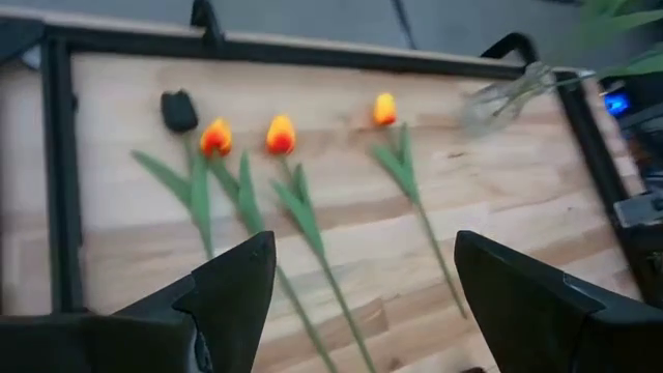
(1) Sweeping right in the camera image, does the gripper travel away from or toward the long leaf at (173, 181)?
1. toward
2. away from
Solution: 2
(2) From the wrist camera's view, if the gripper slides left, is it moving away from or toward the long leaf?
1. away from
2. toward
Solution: 2
